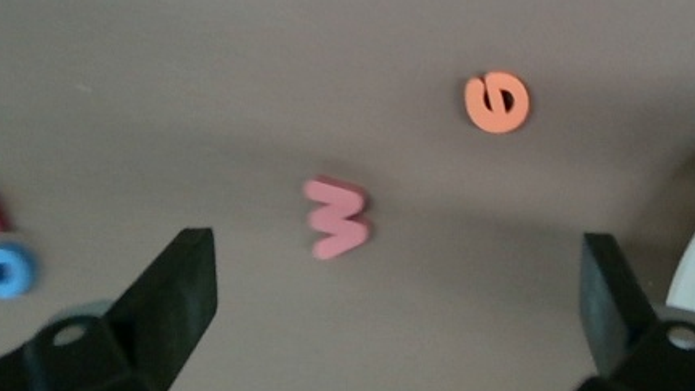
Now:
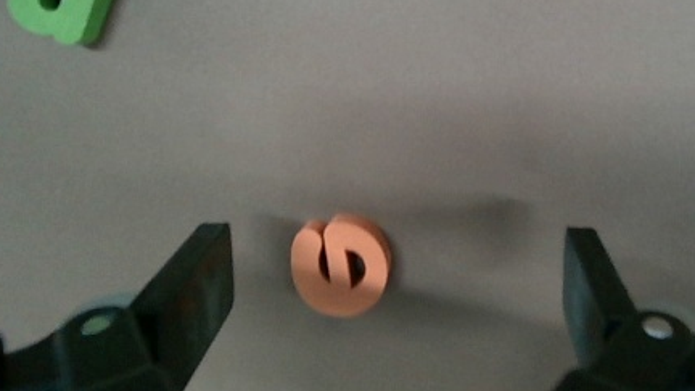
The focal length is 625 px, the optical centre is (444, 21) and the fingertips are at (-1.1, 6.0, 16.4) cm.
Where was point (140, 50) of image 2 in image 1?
out of view
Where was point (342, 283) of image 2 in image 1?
[499, 109]
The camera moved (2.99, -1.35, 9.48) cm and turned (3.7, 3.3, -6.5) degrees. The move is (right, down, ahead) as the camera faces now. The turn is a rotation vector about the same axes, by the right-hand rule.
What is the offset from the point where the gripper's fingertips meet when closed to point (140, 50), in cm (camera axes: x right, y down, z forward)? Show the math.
In image 1: out of view, so can't triangulate
Depth by eye ≈ 17.1 cm
Right of the camera = (x - centre x) · depth / focal length = (140 - 444) · 17.1 / 625 = -8.3 cm
Down from the camera = (y - centre y) · depth / focal length = (50 - 21) · 17.1 / 625 = 0.8 cm
From the fingertips = (right, down, depth) - fingertips = (-8.3, 0.8, 17.1) - (-1.1, 6.0, 16.4) = (-7.2, -5.2, 0.7) cm
Between the fingers? no
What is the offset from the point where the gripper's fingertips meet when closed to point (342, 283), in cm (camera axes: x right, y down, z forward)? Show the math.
In image 1: (499, 109)
Lens distortion: small
Without the rotation = (499, 109) rotated by (-3.7, -3.3, 6.5) degrees = (451, 154)
Shift in y = 154 - 283 = -129 px
Pixels from centre = 154 - 21 = 133 px
Depth = (focal length · move down - pixels from centre · move ahead) / shift = (625 · (-1.35) - 133 · 9.48) / (-129) = (-843.75 - 1260.84) / (-129) = -2104.59 / (-129) = 16.3 cm
Right of the camera = (x - centre x) · depth / focal length = (342 - 444) · 16.3 / 625 = -2.7 cm
Down from the camera = (y - centre y) · depth / focal length = (283 - 21) · 16.3 / 625 = 6.8 cm
From the fingertips = (right, down, depth) - fingertips = (-2.7, 6.8, 16.3) - (-1.1, 6.0, 16.4) = (-1.6, 0.8, -0.1) cm
Between the fingers? yes
